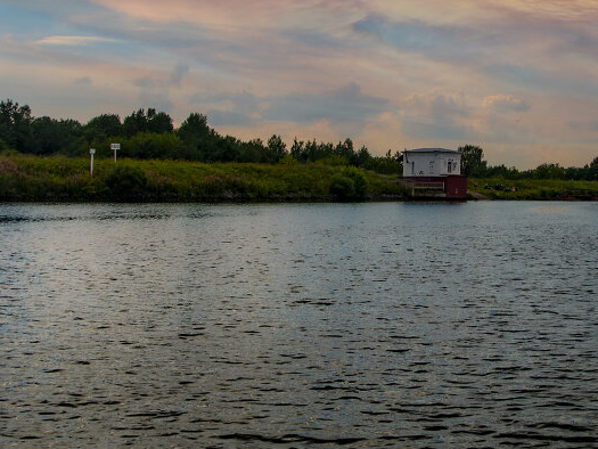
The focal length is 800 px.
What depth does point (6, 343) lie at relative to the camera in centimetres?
2985

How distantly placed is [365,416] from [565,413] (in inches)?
195

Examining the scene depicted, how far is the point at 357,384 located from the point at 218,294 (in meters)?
19.1

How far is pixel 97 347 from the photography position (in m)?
29.2

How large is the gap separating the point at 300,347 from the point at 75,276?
949 inches

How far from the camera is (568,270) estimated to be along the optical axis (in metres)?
50.9

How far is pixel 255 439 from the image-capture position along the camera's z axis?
1861 centimetres

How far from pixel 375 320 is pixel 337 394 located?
11.4m

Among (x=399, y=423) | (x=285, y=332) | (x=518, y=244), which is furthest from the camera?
(x=518, y=244)

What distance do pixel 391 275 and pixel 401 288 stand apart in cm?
640

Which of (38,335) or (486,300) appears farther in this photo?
(486,300)

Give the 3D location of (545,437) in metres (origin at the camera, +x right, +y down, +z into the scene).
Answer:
(5.53, 4.79, 17.77)

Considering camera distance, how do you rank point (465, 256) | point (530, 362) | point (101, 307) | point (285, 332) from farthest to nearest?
point (465, 256) > point (101, 307) > point (285, 332) > point (530, 362)

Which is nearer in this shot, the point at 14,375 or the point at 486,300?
the point at 14,375

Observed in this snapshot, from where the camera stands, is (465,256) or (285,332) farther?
(465,256)

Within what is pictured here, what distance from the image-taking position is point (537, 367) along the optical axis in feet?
79.6

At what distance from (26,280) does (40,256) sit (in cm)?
1355

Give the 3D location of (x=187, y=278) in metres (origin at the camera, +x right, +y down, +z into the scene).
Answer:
(-6.06, 2.98, 47.92)

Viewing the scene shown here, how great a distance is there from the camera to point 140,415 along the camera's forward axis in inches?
824

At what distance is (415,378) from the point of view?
2340 centimetres

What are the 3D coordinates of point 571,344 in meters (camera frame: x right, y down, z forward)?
(9.56, 4.30, 27.37)

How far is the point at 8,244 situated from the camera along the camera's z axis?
228 feet

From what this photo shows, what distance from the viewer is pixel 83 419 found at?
20712 millimetres
